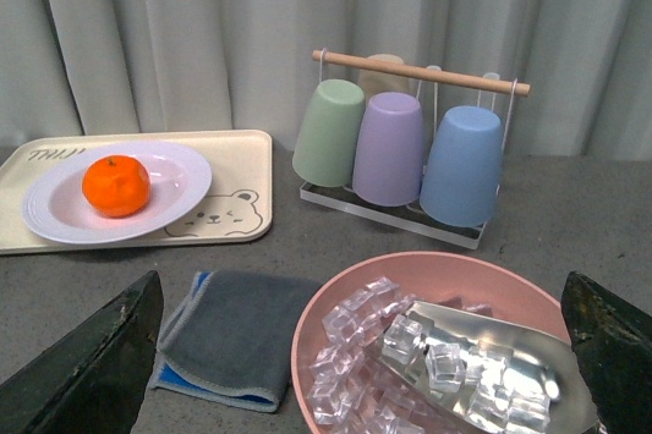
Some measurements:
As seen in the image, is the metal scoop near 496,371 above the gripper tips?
No.

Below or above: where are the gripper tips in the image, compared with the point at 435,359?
The gripper tips appear above the point at 435,359 in the image.

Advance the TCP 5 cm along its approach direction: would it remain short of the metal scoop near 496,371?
Yes

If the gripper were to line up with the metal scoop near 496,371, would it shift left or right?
Right for the metal scoop near 496,371.

